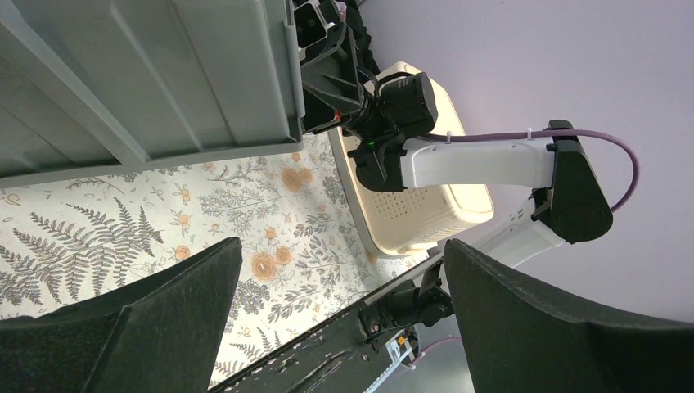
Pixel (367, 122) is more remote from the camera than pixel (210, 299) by 326 mm.
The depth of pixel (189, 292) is 100 mm.
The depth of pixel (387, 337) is 630 mm.
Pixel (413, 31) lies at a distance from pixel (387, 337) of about 751 mm.
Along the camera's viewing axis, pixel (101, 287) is 345 mm out.
